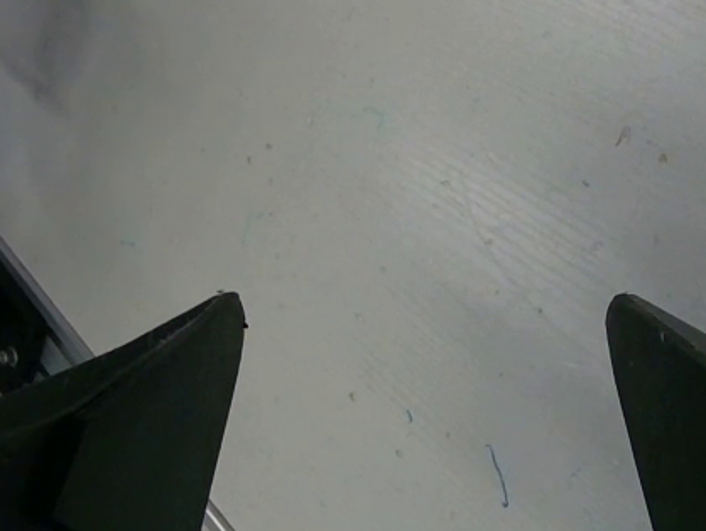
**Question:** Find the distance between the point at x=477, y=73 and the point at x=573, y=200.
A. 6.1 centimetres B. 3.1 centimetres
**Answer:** A

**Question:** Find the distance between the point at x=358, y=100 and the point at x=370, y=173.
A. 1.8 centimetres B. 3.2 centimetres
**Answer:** B

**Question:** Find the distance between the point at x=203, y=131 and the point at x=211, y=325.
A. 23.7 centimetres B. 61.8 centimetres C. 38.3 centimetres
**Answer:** A

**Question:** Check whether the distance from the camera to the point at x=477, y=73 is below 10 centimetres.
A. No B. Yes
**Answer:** A

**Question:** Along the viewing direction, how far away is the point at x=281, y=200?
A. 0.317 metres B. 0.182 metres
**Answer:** A

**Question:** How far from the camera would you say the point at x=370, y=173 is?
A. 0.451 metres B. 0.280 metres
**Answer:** B

